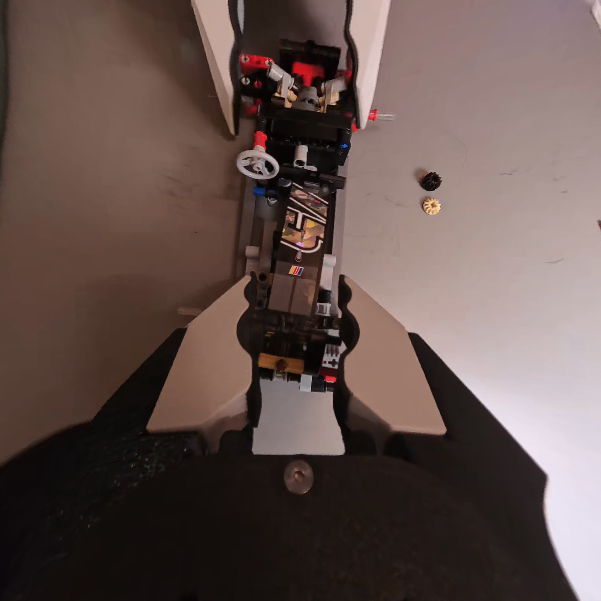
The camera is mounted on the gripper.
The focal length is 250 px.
The point at (517, 133) sits 8.1 inches from the camera.
The range from the camera to the point at (11, 166) is 7.0 inches.
The point at (211, 362) has a depth from the camera of 3.1 inches.
The camera sees the point at (368, 105) at a depth of 6.5 inches.
